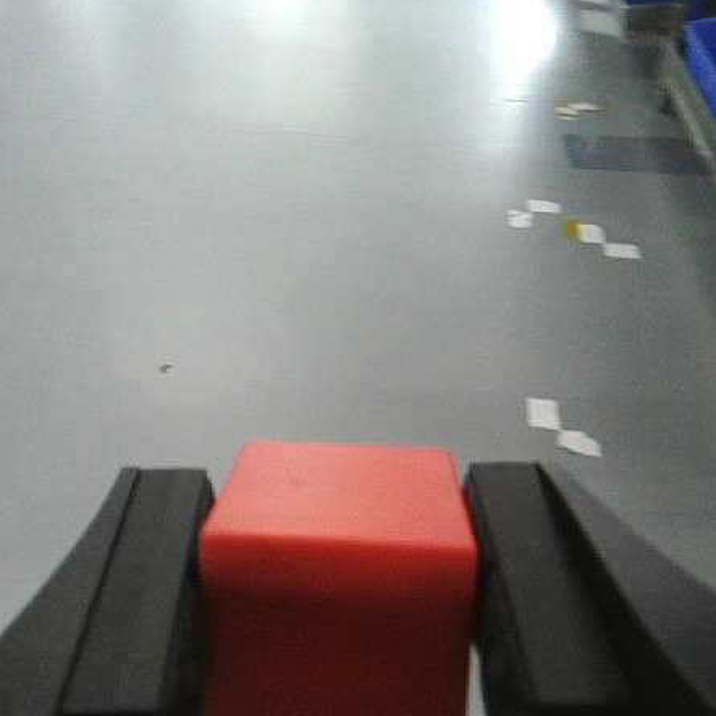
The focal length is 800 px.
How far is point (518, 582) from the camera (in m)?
0.098
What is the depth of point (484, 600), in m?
0.105
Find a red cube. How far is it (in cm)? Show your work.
Pixel: (338, 561)
Opposite edges: (202, 578), (475, 578)
Size in the image = 475 − 202 = 273 px
True size ≈ 3.6 cm
Depth = focal length × true size / size in the image = 800 × 3.6 / 273 = 10.5 cm
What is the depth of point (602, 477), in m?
1.330
